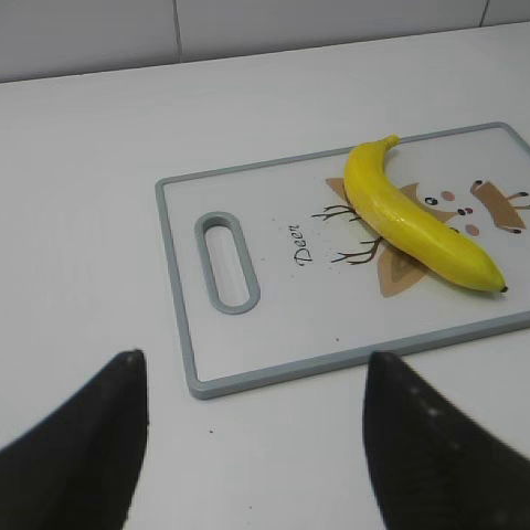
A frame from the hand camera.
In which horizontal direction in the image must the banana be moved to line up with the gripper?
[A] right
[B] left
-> [B] left
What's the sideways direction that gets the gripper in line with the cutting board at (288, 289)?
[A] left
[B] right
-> [B] right
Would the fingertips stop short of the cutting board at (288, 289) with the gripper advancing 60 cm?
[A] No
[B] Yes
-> [A] No
